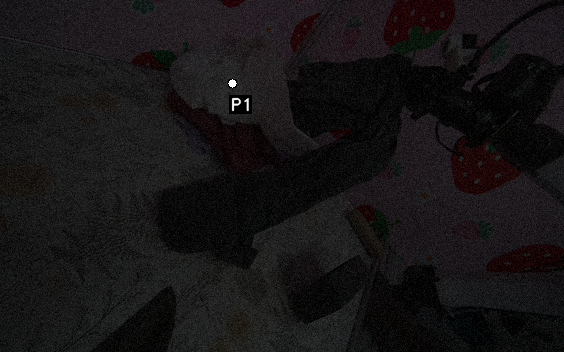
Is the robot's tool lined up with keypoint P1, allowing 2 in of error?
no
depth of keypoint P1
15.9 in
